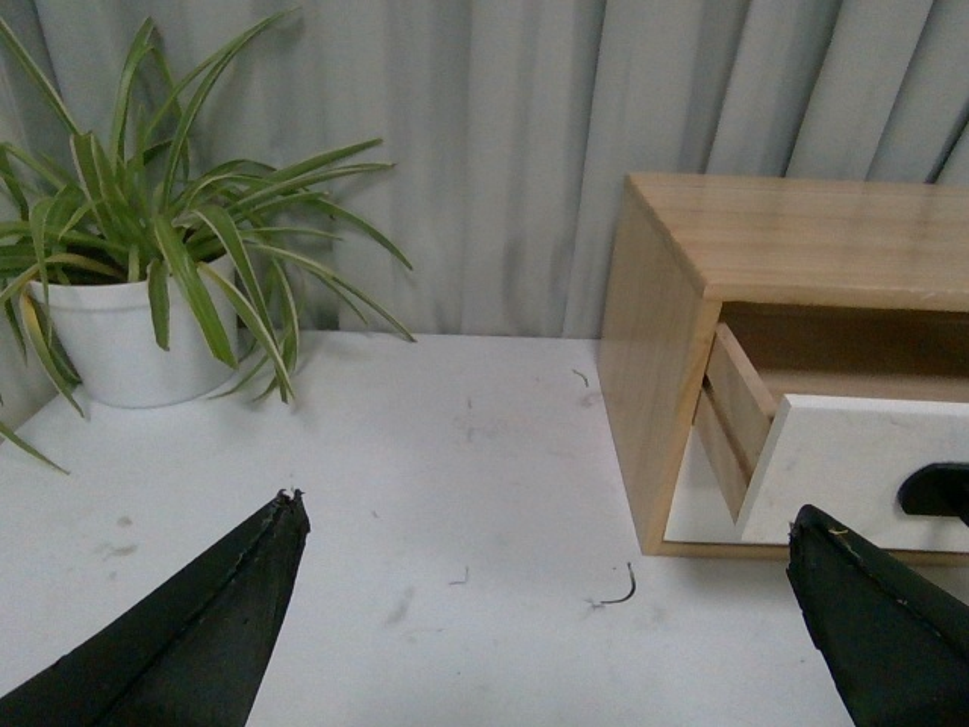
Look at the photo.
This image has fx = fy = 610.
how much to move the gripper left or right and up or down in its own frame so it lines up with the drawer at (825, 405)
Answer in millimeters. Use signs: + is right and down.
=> [+127, +61]
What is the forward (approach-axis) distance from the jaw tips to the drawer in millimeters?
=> 122
